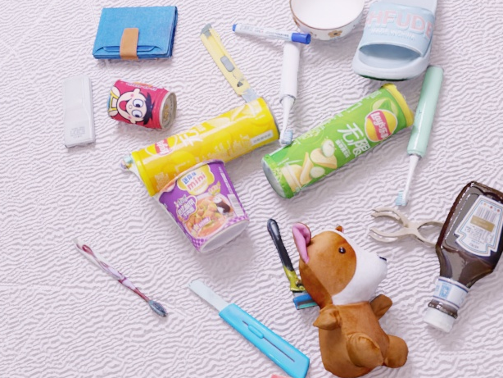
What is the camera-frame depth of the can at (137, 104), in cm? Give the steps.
Edge pixels: (109, 97), (175, 113)
True size parallel to the image plane ≈ 10.6 cm
Apparent size = sqrt((175 - 109)^2 + (113 - 97)^2) = 68 px
Focal length ≈ 750 px
Depth = focal length * true size / apparent size = 750 * 10.6 / 68 = 116.9 cm
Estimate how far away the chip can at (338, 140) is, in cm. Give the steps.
Edge pixels: (268, 182), (405, 100)
True size parallel to the image plane ≈ 22.7 cm
Apparent size = sqrt((405 - 268)^2 + (182 - 100)^2) = 160 px
Depth = focal length * true size / apparent size = 750 * 22.7 / 160 = 106.4 cm
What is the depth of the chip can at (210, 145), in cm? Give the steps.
Edge pixels: (138, 176), (273, 115)
True size parallel to the image plane ≈ 21.7 cm
Apparent size = sqrt((273 - 138)^2 + (176 - 115)^2) = 148 px
Depth = focal length * true size / apparent size = 750 * 21.7 / 148 = 110.0 cm
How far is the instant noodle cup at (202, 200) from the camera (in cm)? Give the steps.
Edge pixels: (182, 172), (235, 237)
True size parallel to the image plane ≈ 11.8 cm
Apparent size = sqrt((235 - 182)^2 + (237 - 172)^2) = 84 px
Depth = focal length * true size / apparent size = 750 * 11.8 / 84 = 105.4 cm
